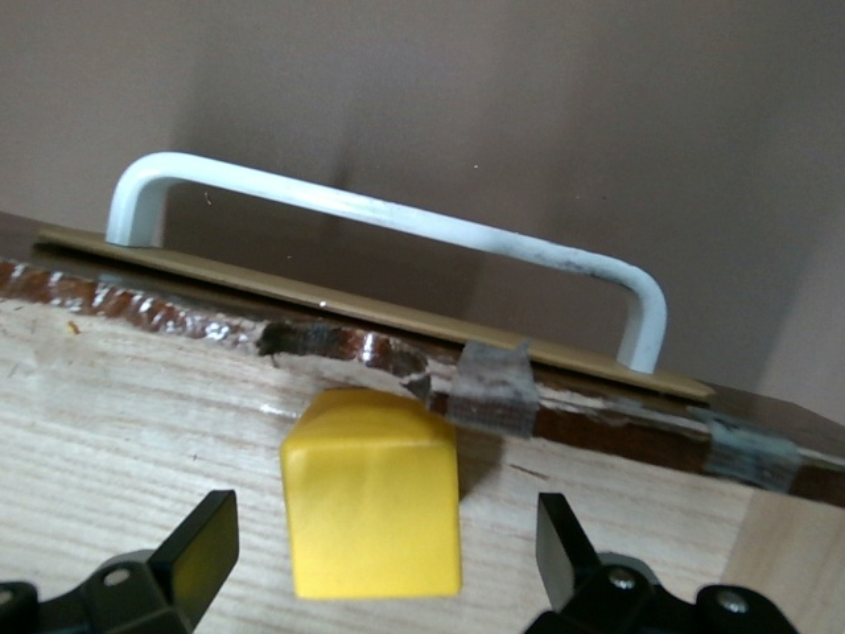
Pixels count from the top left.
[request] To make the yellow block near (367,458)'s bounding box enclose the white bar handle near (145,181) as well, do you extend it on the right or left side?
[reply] Left.
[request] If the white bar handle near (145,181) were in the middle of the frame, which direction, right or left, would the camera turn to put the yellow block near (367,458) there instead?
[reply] Right.
